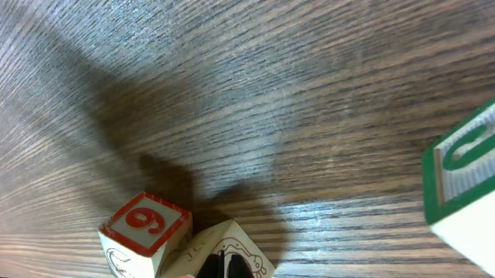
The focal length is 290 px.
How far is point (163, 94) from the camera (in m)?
0.103
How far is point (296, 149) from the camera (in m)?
0.088
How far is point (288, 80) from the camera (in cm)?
7.9
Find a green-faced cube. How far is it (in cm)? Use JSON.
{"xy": [469, 162], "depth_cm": 5.1}
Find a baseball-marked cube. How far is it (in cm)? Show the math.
Location: (145, 232)
Endpoints: (106, 221), (168, 254)
Apparent span = √((168 − 106)² + (254 − 221)²) = 70 px
Real span ≈ 3.0 cm
Depth = focal length × real span / apparent span = 290 × 3.0 / 70 = 12.4 cm
